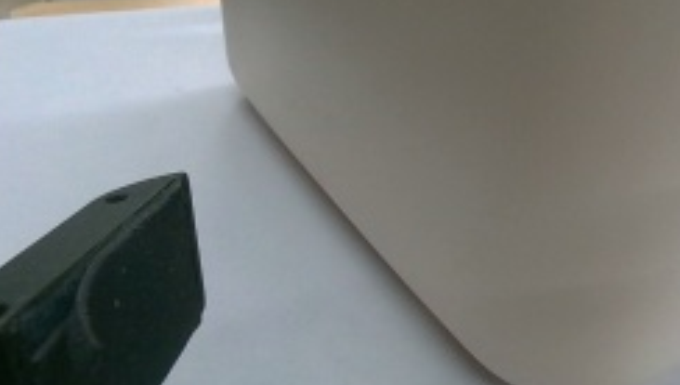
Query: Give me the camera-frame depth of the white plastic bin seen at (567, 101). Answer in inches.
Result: 4.3
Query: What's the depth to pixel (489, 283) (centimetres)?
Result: 15.1
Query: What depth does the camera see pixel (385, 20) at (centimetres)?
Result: 15.9
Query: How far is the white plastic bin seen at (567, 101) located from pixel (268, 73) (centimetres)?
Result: 17.3
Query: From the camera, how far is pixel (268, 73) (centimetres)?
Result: 26.5
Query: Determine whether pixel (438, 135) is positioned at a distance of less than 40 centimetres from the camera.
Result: yep
